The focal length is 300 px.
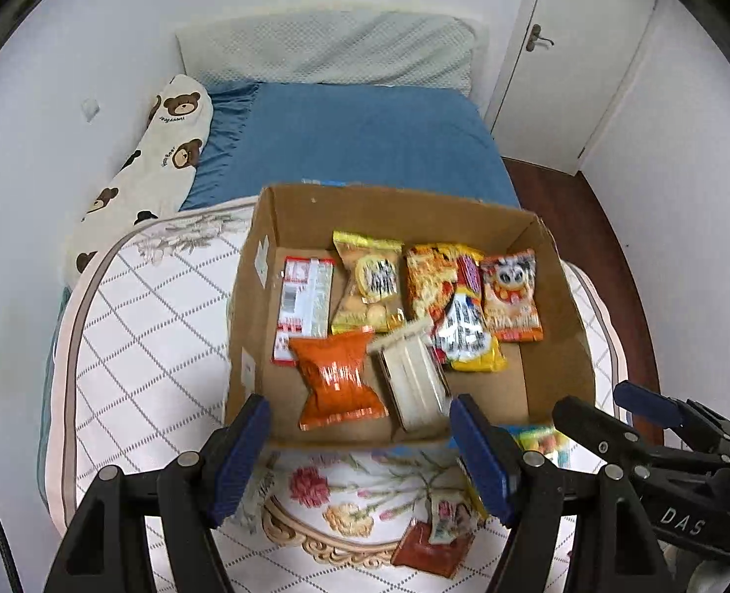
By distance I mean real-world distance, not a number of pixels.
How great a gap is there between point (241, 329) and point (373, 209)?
189mm

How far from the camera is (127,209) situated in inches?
28.54

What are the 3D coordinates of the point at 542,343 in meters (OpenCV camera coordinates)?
(0.214, 0.054, 0.316)

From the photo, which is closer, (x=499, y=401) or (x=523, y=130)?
(x=499, y=401)

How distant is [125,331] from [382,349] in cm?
30.7

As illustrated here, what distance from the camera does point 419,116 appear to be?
1.184 meters

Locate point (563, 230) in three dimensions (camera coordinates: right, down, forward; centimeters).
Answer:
(128.7, -44.6, 161.8)

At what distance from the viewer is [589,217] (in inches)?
68.04

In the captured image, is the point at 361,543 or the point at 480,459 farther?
the point at 361,543

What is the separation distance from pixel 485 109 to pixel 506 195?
0.964 meters

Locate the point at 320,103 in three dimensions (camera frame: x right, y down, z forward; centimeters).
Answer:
(-19.6, -87.7, 115.2)

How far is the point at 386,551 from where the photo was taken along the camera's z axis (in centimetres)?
23.2

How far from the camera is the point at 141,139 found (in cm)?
83.6

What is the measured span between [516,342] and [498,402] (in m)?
0.085

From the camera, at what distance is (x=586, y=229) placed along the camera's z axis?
1662 mm

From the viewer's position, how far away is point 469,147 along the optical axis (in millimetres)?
1131

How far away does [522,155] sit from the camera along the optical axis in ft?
6.071

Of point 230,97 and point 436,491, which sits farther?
point 230,97

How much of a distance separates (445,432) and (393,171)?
36.53 inches

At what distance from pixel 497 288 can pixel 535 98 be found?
1904 mm

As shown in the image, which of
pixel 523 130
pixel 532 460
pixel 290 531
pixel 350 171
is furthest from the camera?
pixel 523 130

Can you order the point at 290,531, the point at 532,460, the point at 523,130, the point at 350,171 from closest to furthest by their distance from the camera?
the point at 532,460
the point at 290,531
the point at 350,171
the point at 523,130

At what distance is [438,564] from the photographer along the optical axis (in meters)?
0.220
